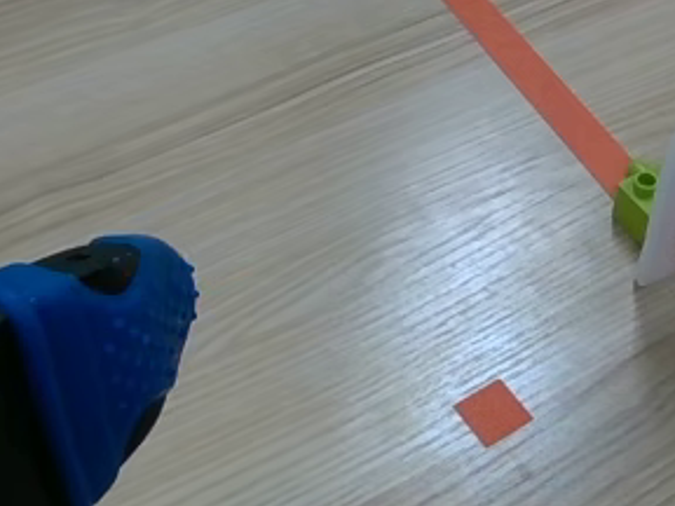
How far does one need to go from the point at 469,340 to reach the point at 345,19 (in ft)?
0.610

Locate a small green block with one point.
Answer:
[638, 202]

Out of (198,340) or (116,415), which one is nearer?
(116,415)

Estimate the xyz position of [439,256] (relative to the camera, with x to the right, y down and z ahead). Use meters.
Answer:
(0.041, 0.001, 0.362)

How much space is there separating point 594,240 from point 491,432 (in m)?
0.092

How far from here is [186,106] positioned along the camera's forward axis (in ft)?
1.392

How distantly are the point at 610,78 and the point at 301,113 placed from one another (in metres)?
0.141

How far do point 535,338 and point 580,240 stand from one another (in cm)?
4.9

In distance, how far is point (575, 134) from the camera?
15.35 inches

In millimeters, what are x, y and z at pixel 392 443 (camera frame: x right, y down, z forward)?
(20, 66, 320)

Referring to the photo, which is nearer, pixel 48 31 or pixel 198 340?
pixel 198 340

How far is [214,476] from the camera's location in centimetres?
32.2

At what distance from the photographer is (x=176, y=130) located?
416 millimetres

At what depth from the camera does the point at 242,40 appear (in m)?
0.445

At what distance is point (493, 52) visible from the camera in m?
0.424

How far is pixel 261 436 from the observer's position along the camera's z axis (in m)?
0.329

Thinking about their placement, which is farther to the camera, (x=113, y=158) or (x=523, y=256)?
(x=113, y=158)

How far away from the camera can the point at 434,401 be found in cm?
32.8
